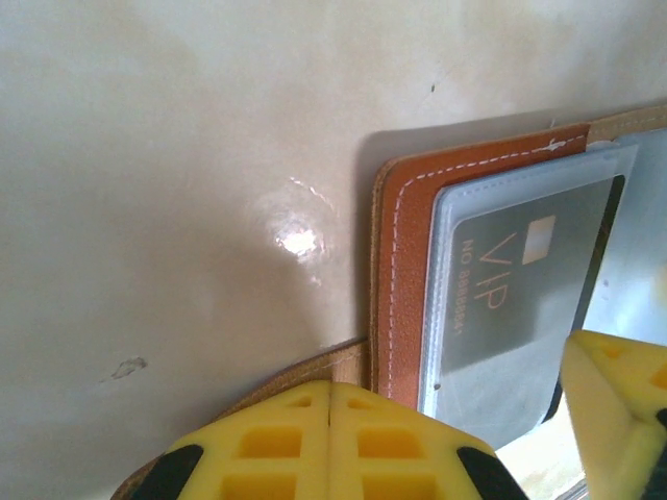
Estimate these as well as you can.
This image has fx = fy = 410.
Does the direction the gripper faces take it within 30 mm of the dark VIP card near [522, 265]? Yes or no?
no
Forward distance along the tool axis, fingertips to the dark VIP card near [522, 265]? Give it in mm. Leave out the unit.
15
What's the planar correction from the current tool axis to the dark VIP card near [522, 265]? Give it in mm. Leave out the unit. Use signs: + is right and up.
(45, 28)
